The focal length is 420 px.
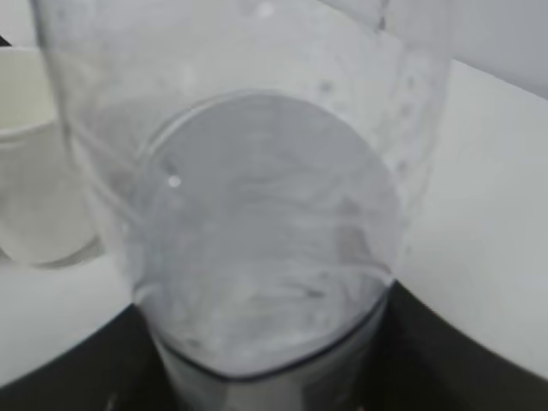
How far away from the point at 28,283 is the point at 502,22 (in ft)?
1.340

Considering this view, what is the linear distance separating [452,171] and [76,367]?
271 millimetres

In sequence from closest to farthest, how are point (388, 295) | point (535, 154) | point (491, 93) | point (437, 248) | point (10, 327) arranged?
1. point (388, 295)
2. point (10, 327)
3. point (437, 248)
4. point (535, 154)
5. point (491, 93)

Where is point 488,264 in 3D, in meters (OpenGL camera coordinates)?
(0.115, -0.031, -0.230)

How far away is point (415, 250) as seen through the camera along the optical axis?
23.8 centimetres

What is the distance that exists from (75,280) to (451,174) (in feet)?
0.786

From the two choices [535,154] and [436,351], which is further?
[535,154]

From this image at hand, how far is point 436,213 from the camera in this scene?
259mm

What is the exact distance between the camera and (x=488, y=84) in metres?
0.381

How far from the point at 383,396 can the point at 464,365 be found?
2.4cm

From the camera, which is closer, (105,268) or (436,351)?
(436,351)

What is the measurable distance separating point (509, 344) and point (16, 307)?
235mm

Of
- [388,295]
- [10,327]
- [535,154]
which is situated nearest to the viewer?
[388,295]

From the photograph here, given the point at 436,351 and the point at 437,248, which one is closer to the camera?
the point at 436,351

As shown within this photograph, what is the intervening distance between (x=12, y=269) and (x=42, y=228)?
4.7 centimetres

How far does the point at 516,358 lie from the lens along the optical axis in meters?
0.191

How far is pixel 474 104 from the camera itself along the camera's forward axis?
35.4cm

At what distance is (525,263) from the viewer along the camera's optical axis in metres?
0.230

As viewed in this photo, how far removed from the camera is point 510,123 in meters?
0.331

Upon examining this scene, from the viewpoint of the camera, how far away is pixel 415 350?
0.073 metres

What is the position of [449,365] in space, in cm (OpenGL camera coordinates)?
(2.7, -2.5, -6.8)

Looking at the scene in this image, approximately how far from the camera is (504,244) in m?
0.240

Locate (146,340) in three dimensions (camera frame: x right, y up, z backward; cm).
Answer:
(-2.3, -2.5, -7.8)
